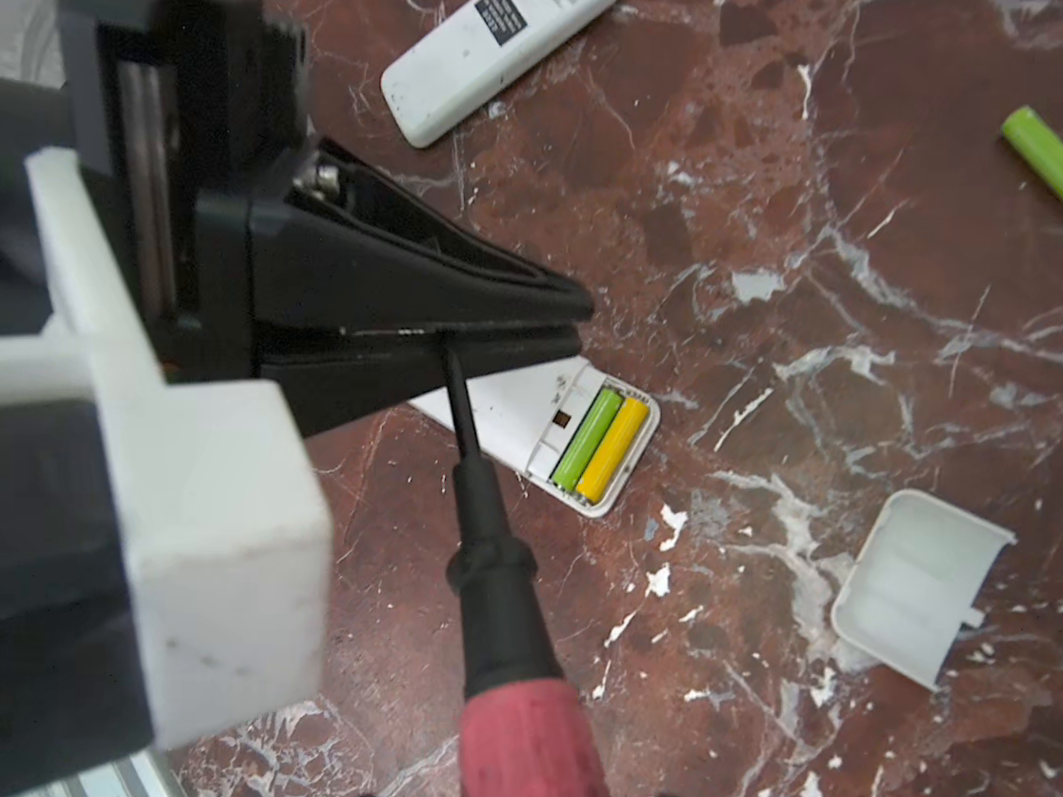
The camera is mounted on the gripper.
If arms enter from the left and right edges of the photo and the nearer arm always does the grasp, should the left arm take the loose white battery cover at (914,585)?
No.
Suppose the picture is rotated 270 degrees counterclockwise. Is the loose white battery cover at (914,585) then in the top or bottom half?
Bottom.
